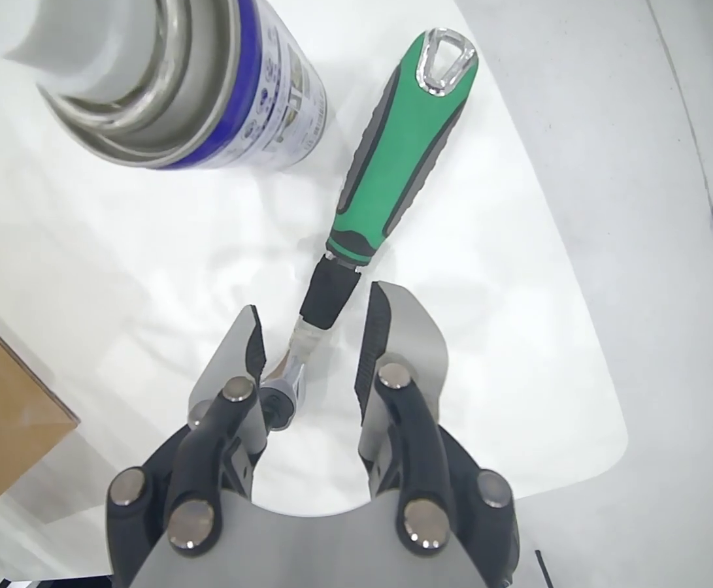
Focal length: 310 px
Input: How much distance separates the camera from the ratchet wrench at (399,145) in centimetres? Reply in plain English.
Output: Relative to the camera, the ratchet wrench at (399,145) sits at a depth of 11.8 centimeters.
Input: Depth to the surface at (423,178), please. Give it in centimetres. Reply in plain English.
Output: The camera sees the surface at (423,178) at a depth of 12.8 centimeters.
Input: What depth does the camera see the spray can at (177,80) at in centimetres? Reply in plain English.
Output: The distance from the camera to the spray can at (177,80) is 4.9 centimeters.
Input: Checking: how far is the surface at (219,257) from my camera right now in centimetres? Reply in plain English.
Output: In this image, the depth of the surface at (219,257) is roughly 16.7 centimeters.
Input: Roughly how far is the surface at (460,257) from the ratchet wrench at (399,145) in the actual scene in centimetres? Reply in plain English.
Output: The estimated distance from the ratchet wrench at (399,145) to the surface at (460,257) is 6.5 centimeters.
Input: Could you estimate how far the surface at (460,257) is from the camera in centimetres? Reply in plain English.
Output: The surface at (460,257) is at a depth of 15.8 centimeters.
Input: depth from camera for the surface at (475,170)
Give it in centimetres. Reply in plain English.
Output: The surface at (475,170) has a depth from the camera of 14.3 centimeters.
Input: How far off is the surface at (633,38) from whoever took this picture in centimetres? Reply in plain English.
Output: The camera sees the surface at (633,38) at a depth of 57.1 centimeters.
